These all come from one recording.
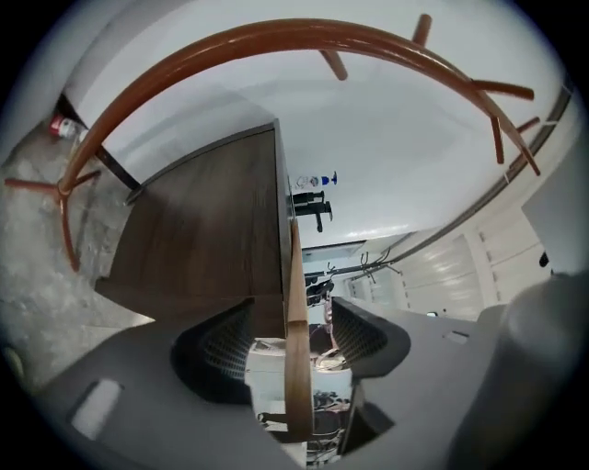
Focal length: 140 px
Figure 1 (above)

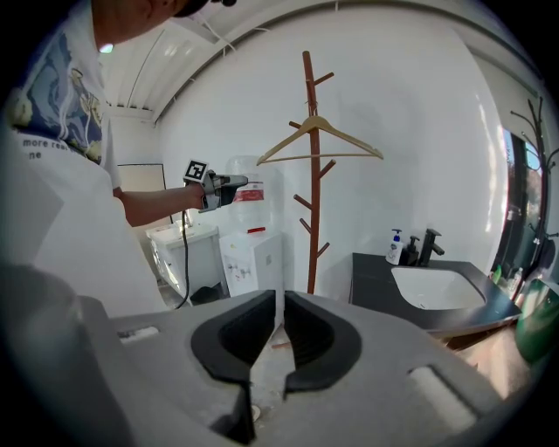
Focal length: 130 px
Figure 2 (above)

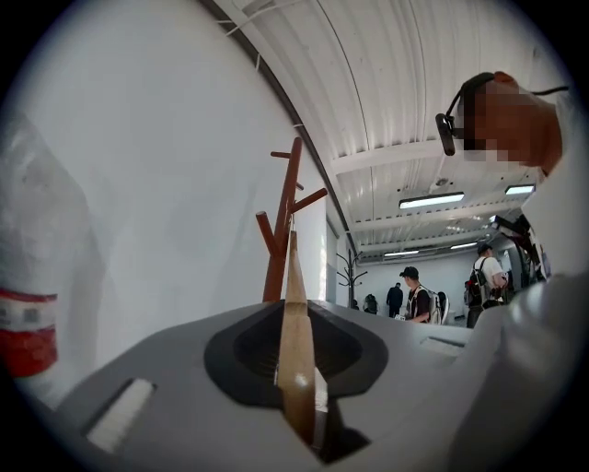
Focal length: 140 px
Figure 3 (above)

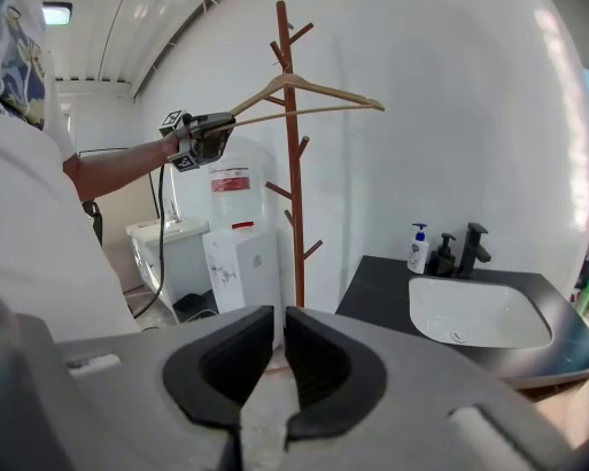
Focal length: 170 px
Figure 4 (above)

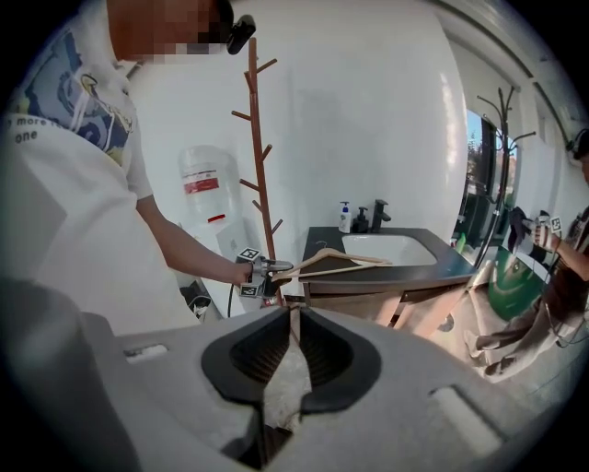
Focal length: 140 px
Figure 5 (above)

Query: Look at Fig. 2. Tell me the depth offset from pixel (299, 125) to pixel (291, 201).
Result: 0.391 metres.
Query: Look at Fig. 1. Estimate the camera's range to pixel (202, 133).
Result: 0.327 metres.
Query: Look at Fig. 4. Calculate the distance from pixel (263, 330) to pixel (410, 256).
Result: 0.623 metres.
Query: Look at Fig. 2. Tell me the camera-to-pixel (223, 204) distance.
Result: 0.431 metres.
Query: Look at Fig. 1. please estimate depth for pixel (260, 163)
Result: 0.246 metres.
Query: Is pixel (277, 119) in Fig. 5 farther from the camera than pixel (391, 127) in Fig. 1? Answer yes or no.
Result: Yes.
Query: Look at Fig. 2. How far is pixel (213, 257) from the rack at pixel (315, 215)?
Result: 1.192 metres.
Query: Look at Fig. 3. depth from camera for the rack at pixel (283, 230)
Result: 0.278 metres.
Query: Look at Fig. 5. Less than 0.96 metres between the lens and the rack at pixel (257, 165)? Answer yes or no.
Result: Yes.
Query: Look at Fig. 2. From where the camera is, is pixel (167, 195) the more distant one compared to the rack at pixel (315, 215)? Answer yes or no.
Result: No.
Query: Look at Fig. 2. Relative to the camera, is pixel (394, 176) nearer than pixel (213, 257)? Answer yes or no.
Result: Yes.
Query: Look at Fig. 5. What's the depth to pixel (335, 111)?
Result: 0.565 metres.
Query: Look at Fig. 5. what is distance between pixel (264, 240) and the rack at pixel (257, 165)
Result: 0.585 metres.
